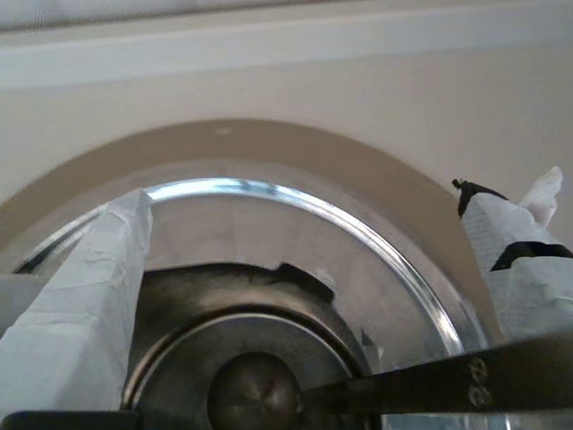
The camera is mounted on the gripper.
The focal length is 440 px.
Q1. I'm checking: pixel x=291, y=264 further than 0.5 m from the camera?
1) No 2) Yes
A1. 1)

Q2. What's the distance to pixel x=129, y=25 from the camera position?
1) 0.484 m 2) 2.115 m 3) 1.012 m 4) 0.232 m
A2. 4)

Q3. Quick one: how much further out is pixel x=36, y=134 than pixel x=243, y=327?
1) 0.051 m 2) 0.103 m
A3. 1)

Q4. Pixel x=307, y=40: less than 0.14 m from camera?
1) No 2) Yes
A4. 1)

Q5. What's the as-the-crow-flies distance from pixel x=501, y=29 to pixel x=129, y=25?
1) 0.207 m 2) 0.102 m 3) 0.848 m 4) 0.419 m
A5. 1)

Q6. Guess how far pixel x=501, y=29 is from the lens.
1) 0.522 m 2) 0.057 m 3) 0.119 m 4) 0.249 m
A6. 4)

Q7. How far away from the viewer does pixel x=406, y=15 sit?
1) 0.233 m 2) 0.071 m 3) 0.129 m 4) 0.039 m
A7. 1)

